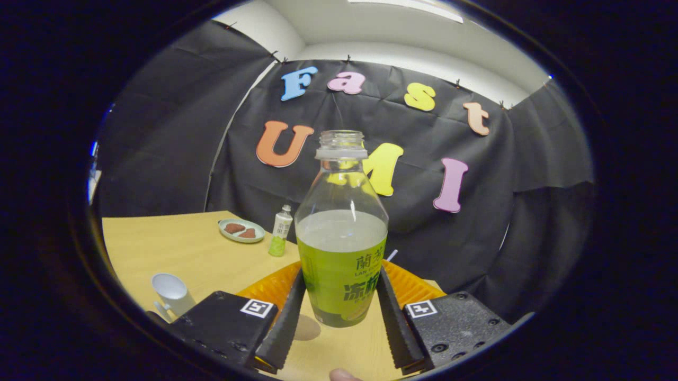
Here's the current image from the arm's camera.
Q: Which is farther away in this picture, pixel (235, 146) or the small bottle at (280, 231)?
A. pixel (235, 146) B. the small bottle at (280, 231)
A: A
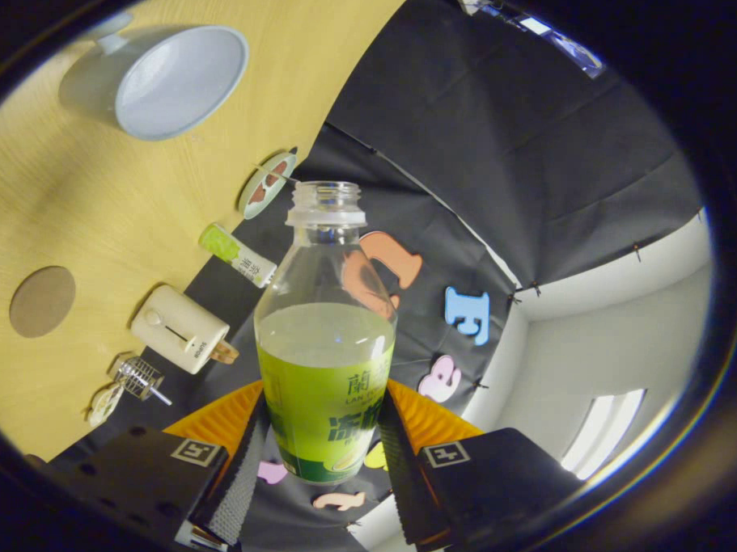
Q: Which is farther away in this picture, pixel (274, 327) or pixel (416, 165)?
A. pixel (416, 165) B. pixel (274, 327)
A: A
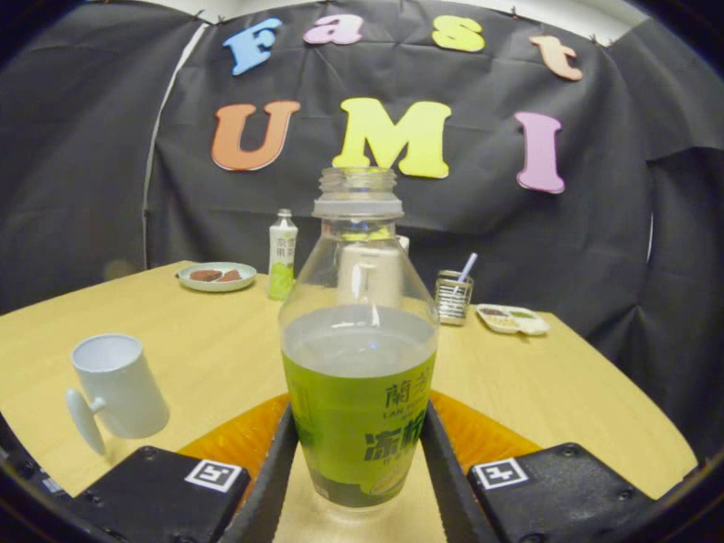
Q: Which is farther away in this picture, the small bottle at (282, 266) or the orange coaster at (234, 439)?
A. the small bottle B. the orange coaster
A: A
